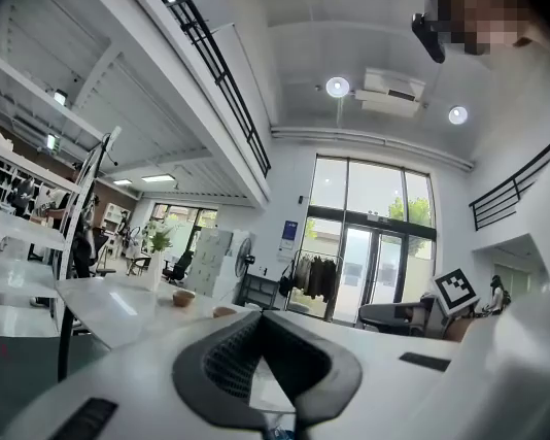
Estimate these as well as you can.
> what is distance of the point at (397, 280) to the camera
Use m. Round it. Answer in a sentence.
Relative to the camera, the point at (397, 280) sits at a depth of 3.2 m.
> Let me know the depth of the point at (301, 245). Use m. Round it. Answer in a sentence.
As far as I can tell, the point at (301, 245) is 3.7 m from the camera.
> Along the viewing direction, how far away is the point at (131, 257)? Use m. Round it. Answer in a sentence.
Measured from the camera, the point at (131, 257) is 3.3 m away.
> Is the point at (194, 215) in excess of 10 m from the lens?
No
> Please tell me the depth of the point at (149, 235) as seen from the camera. Use m. Round it. Answer in a sentence.
Measured from the camera, the point at (149, 235) is 0.6 m away.
> Measured from the camera, is the point at (202, 220) farther than the point at (213, 142)?
Yes
